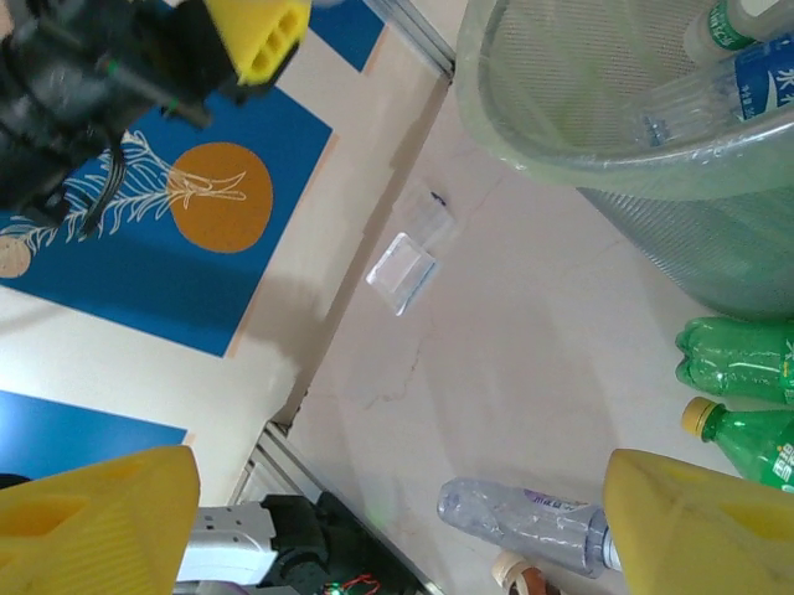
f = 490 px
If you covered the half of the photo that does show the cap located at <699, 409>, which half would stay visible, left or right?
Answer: left
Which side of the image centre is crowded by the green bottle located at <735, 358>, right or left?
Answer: right
